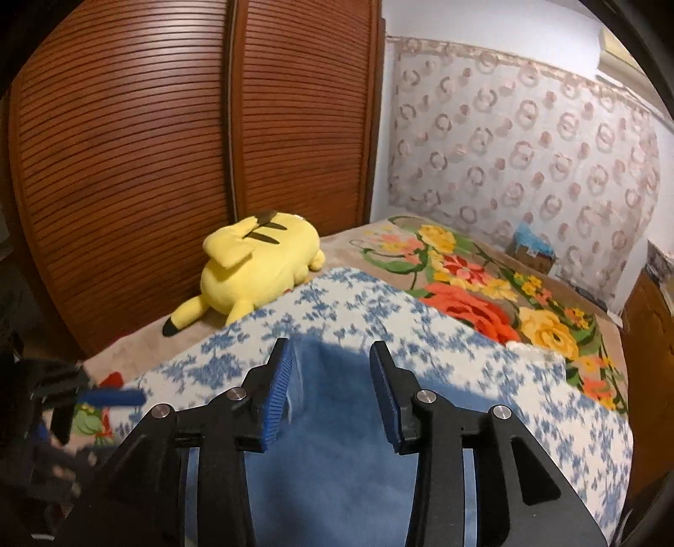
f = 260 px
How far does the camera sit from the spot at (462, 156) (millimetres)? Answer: 1597 mm
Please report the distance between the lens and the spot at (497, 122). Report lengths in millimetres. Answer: 1291 mm
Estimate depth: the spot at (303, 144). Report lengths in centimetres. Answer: 86.8 cm
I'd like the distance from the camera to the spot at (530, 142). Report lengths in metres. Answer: 1.191 m
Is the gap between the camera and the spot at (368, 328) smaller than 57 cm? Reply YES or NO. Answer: YES
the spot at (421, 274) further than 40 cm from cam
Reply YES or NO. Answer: YES
